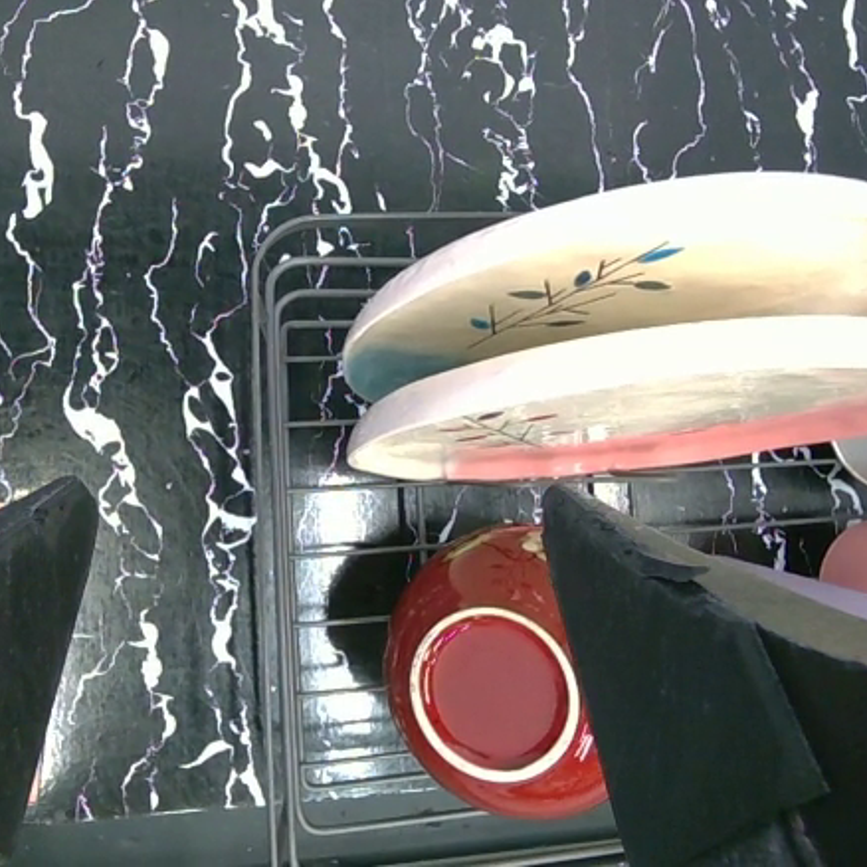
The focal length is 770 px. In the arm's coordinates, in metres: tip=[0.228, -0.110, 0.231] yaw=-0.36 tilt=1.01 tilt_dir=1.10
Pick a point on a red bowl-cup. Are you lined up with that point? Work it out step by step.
Red bowl-cup: at (489, 709)
Spot straight below the gripper: (242, 499)
Offset right in the image: about 0.080 m
Offset up in the image: about -0.071 m
Image right, in the arm's axes = (cos(yaw), sin(yaw)) = (cos(-0.36), sin(-0.36)) = (0.936, -0.352)
Image up, in the arm's axes = (-sin(yaw), cos(yaw)) = (0.352, 0.936)
Move = offset right * image right + offset up * image up = 0.080 * (0.936, -0.352) + (-0.071) * (0.352, 0.936) = (0.050, -0.095) m
Target = tip + move = (0.228, -0.110) + (0.050, -0.095) = (0.278, -0.205) m
Distance to move = sqrt(0.050^2 + (-0.095)^2) = 0.107 m
Lined up (within 0.02 m)? 0.107 >= 0.02, so no
